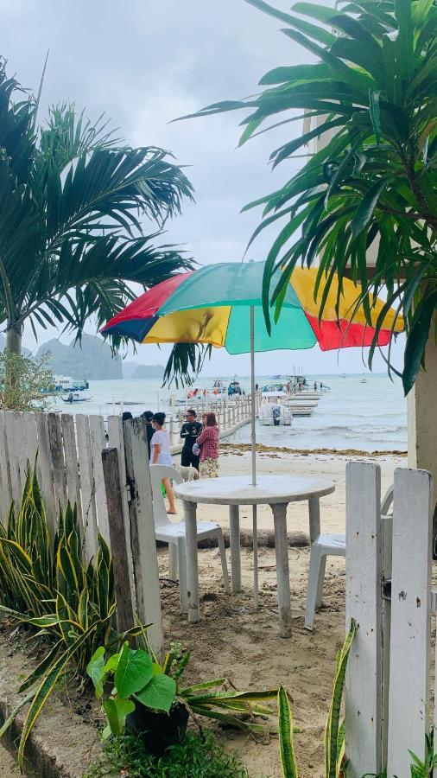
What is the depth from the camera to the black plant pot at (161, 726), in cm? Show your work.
Edges: (126, 726), (187, 726)
Real size across the line of sight ≈ 20.5 cm
Apparent size = 187 - 126 = 61 px
Focal length ≈ 570 px
Depth = focal length · real size / apparent size = 570 · 20.5 / 61 = 191.6 cm
